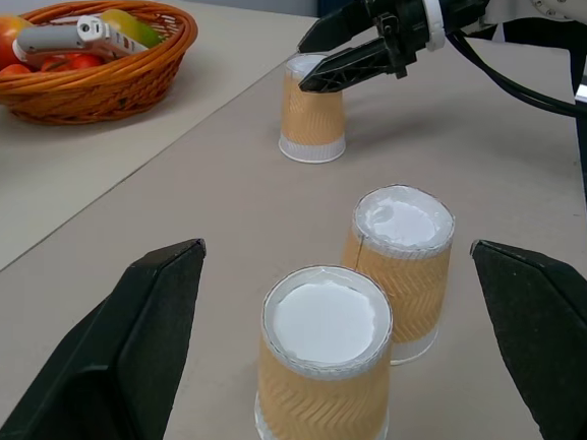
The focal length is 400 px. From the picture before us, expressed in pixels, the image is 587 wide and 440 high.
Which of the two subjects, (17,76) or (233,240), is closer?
(233,240)

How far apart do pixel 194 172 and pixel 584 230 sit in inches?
12.78

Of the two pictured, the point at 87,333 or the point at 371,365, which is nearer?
the point at 87,333

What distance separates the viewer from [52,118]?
16.48 inches

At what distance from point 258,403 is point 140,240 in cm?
16.2

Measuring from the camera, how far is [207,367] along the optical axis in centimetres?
22.3

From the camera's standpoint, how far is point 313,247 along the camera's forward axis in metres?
0.293

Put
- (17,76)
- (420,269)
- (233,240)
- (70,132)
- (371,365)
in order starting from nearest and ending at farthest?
(371,365) < (420,269) < (233,240) < (17,76) < (70,132)

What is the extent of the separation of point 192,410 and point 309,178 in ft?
0.707

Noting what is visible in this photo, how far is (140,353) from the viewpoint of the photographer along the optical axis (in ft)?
0.215

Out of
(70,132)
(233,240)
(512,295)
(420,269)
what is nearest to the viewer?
(512,295)

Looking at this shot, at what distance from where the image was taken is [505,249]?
88 millimetres

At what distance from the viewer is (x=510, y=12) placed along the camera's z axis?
0.292 meters

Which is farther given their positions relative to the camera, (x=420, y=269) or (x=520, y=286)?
(x=420, y=269)

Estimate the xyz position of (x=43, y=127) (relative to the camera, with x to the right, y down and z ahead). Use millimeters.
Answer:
(-264, -98, 428)

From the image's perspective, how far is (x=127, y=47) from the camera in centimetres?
45.7

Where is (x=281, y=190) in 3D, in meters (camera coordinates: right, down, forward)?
(-0.010, -0.025, 0.347)

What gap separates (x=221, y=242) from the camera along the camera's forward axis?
0.984 ft

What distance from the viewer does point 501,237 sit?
0.974 ft

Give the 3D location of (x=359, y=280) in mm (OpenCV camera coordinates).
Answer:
(28, 26, 169)

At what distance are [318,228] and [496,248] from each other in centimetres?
22.1

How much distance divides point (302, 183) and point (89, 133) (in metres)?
0.235

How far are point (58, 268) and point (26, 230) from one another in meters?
0.058
